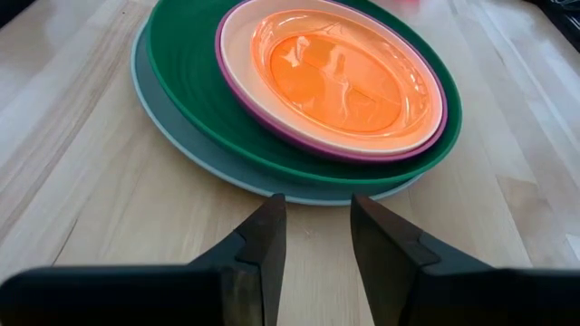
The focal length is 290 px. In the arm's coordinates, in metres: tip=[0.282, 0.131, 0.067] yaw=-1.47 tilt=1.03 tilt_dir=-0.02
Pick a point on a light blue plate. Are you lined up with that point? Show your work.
Light blue plate: pixel (227, 166)
Where the gripper would land if lowered straight down: (282, 272)
Gap right in the image ~ -0.038 m
Gap up in the image ~ 0.051 m
Image right, in the arm's axes = (cos(yaw), sin(yaw)) = (cos(-1.47), sin(-1.47)) = (0.101, -0.995)
Image up, in the arm's axes = (-sin(yaw), cos(yaw)) = (0.995, 0.101)
Move = gap right * image right + gap up * image up = -0.038 * (0.101, -0.995) + 0.051 * (0.995, 0.101) = (0.047, 0.043) m
Target = tip + move = (0.282, 0.131) + (0.047, 0.043) = (0.329, 0.174) m
Length of the move = sqrt(0.047**2 + 0.043**2) = 0.064 m
Lined up (within 0.02 m)? 0.064 >= 0.02, so no
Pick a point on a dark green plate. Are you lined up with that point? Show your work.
Dark green plate: pixel (184, 21)
Where the gripper would land if lowered straight down: (282, 272)
Gap right in the image ~ -0.088 m
Gap up in the image ~ 0.175 m
Image right, in the arm's axes = (cos(yaw), sin(yaw)) = (cos(-1.47), sin(-1.47)) = (0.101, -0.995)
Image up, in the arm's axes = (-sin(yaw), cos(yaw)) = (0.995, 0.101)
Move = gap right * image right + gap up * image up = -0.088 * (0.101, -0.995) + 0.175 * (0.995, 0.101) = (0.165, 0.105) m
Target = tip + move = (0.282, 0.131) + (0.165, 0.105) = (0.447, 0.236) m
Length of the move = sqrt(0.165**2 + 0.105**2) = 0.196 m
Lined up (within 0.02 m)? 0.196 >= 0.02, so no
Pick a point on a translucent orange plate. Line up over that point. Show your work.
Translucent orange plate: pixel (337, 80)
Where the gripper would land if lowered straight down: (282, 272)
Gap right in the image ~ 0.037 m
Gap up in the image ~ 0.148 m
Image right, in the arm's axes = (cos(yaw), sin(yaw)) = (cos(-1.47), sin(-1.47)) = (0.101, -0.995)
Image up, in the arm's axes = (-sin(yaw), cos(yaw)) = (0.995, 0.101)
Move = gap right * image right + gap up * image up = 0.037 * (0.101, -0.995) + 0.148 * (0.995, 0.101) = (0.151, -0.022) m
Target = tip + move = (0.282, 0.131) + (0.151, -0.022) = (0.433, 0.109) m
Length of the move = sqrt(0.151**2 + (-0.022)**2) = 0.153 m
Lined up to begin with (within 0.02 m)? 0.153 >= 0.02, so no
